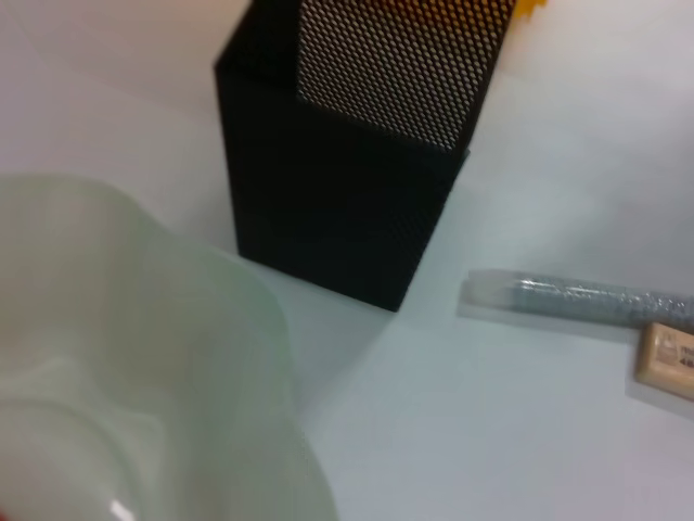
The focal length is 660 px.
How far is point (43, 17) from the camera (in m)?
0.322
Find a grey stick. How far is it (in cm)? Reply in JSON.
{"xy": [580, 296], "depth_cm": 26.6}
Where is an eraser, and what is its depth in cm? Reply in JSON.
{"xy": [672, 356], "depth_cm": 25.7}
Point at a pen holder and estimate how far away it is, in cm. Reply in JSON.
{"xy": [347, 185], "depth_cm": 20.1}
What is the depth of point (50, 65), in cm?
31.0
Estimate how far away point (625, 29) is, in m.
0.350
